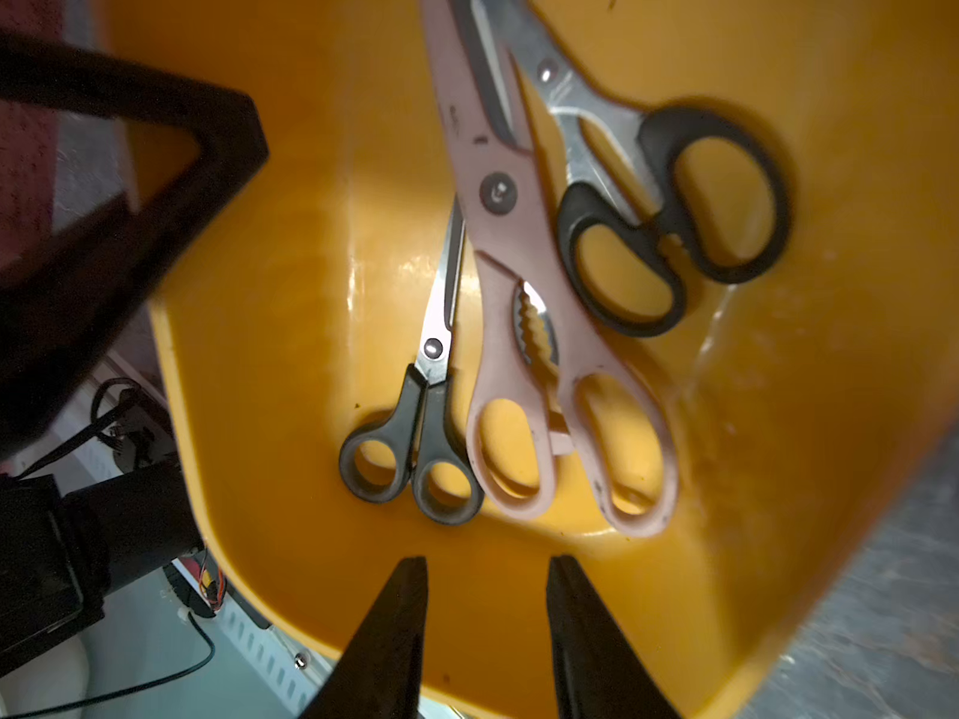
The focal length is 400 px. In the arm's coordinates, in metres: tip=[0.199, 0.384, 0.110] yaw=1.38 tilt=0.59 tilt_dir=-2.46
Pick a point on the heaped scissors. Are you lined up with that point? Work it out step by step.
Heaped scissors: pixel (418, 417)
Where the gripper would land: (570, 473)
Error right in the picture ≈ -0.060 m
Error up in the picture ≈ 0.018 m
Picture right, in the arm's axes = (cos(yaw), sin(yaw)) = (cos(1.38), sin(1.38)) = (0.190, 0.982)
Picture up, in the arm's axes = (-sin(yaw), cos(yaw)) = (-0.982, 0.190)
Move = error right * picture right + error up * picture up = -0.060 * (0.190, 0.982) + 0.018 * (-0.982, 0.190) = (-0.029, -0.056) m
Goal = tip + move = (0.199, 0.384) + (-0.029, -0.056) = (0.170, 0.328) m
Distance to move = sqrt((-0.029)^2 + (-0.056)^2) = 0.063 m
Lined up (within 0.02 m)? 0.063 >= 0.02, so no
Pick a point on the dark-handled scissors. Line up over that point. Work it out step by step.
Dark-handled scissors: pixel (650, 138)
Where the gripper would land: (570, 473)
Error right in the picture ≈ 0.027 m
Error up in the picture ≈ 0.106 m
Picture right, in the arm's axes = (cos(yaw), sin(yaw)) = (cos(1.38), sin(1.38)) = (0.190, 0.982)
Picture up, in the arm's axes = (-sin(yaw), cos(yaw)) = (-0.982, 0.190)
Move = error right * picture right + error up * picture up = 0.027 * (0.190, 0.982) + 0.106 * (-0.982, 0.190) = (-0.099, 0.047) m
Goal = tip + move = (0.199, 0.384) + (-0.099, 0.047) = (0.100, 0.431) m
Distance to move = sqrt((-0.099)^2 + 0.047^2) = 0.110 m
Already lined up (within 0.02 m)? 0.110 >= 0.02, so no
